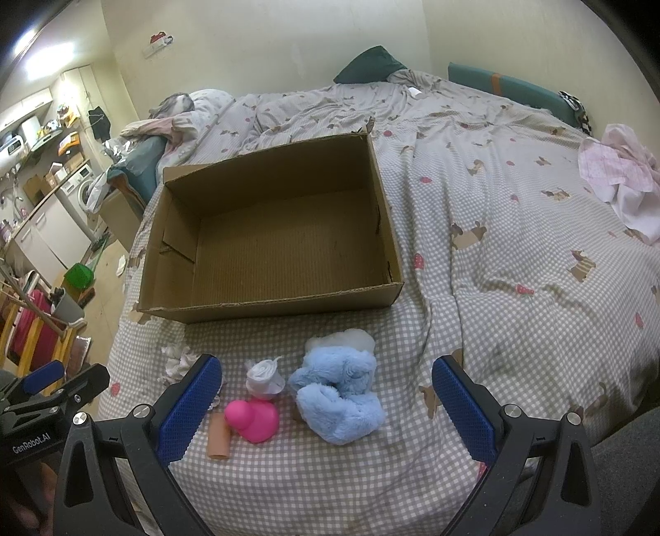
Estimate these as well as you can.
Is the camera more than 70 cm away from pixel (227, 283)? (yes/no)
No
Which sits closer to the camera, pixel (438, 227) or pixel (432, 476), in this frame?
pixel (432, 476)
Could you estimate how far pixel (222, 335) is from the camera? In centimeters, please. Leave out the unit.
28.1
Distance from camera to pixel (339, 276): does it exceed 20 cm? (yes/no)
Yes
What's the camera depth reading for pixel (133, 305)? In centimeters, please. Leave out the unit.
35.9
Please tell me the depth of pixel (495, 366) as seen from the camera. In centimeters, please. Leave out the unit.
20.2
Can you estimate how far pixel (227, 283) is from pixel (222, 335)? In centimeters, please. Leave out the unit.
8.2
